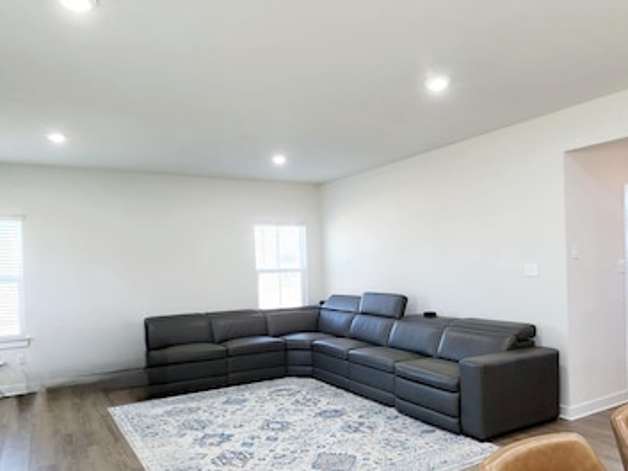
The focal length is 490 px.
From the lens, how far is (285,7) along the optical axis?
241 centimetres

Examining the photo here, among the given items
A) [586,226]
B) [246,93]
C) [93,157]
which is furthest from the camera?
[93,157]

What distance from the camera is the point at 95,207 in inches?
227

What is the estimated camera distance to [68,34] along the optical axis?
2561 millimetres

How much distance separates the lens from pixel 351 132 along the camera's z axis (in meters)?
4.59

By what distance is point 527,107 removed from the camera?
4008mm

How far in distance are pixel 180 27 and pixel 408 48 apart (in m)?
1.25

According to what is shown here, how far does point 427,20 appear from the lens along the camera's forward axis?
8.38ft

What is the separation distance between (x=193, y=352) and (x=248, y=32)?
3660 mm

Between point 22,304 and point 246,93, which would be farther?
point 22,304

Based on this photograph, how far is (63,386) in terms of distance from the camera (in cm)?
540

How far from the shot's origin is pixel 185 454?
11.2ft

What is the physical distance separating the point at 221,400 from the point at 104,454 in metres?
1.49

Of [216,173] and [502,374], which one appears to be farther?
[216,173]

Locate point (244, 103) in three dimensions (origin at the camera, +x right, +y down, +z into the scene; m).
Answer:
(-0.52, -0.96, 3.72)

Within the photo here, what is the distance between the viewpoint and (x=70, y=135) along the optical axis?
172 inches

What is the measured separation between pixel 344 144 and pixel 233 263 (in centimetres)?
248

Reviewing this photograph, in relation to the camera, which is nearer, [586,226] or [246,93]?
[246,93]

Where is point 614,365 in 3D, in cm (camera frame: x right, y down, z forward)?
(272, 119, 437)

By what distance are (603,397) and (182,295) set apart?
4743 millimetres

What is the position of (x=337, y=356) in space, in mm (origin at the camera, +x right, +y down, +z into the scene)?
(253, 1354, 5286)

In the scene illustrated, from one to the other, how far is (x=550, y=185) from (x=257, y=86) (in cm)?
257

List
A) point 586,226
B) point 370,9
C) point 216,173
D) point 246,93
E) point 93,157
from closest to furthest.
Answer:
1. point 370,9
2. point 246,93
3. point 586,226
4. point 93,157
5. point 216,173
